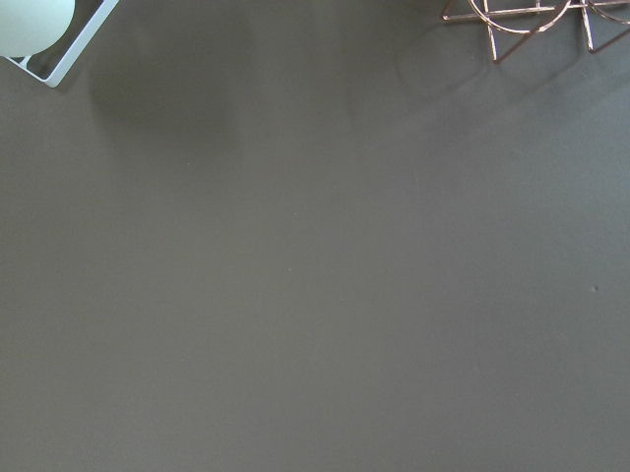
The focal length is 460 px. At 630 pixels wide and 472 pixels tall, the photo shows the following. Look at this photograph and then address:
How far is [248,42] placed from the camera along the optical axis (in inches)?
15.36

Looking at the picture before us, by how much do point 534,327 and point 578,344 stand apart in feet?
0.14

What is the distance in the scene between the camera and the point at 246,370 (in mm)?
383

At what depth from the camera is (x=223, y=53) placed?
0.39 m

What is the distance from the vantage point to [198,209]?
385 mm

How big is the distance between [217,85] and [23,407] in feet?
1.02

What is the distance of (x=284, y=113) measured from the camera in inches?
15.36

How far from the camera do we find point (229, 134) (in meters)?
0.39

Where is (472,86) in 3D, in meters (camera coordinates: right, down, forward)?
(0.136, -0.133, 0.398)

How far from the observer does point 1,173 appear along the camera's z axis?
0.38 metres

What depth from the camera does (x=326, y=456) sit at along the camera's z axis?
0.39m

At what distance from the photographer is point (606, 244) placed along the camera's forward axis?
400mm

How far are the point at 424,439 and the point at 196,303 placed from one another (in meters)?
0.23

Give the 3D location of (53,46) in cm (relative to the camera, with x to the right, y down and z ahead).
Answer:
(-21.4, -15.7, 37.3)

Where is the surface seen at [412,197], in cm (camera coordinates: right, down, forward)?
(8.4, -3.6, 39.3)

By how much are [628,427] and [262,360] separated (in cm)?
32.5

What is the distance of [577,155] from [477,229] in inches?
4.37

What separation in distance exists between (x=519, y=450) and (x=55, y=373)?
396mm

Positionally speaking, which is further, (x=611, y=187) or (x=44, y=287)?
(x=611, y=187)
